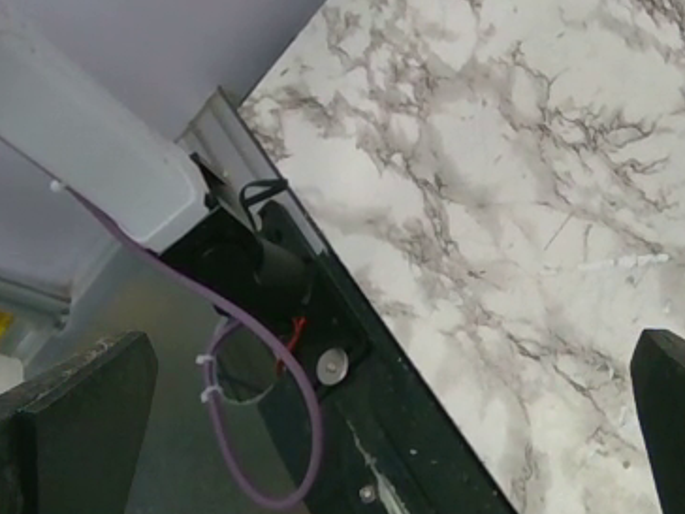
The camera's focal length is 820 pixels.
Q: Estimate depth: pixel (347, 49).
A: Depth: 75.3cm.
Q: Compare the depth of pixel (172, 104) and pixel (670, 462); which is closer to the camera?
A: Pixel (670, 462), I think.
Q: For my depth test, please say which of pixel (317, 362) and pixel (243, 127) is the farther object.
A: I think pixel (243, 127).
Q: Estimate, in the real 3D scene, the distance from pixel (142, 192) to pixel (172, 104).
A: approx 35.9cm
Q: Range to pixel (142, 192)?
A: I'd say 52.7cm.
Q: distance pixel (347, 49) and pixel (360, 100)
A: ~6.8cm
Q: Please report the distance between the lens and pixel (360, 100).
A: About 71.3cm from the camera.
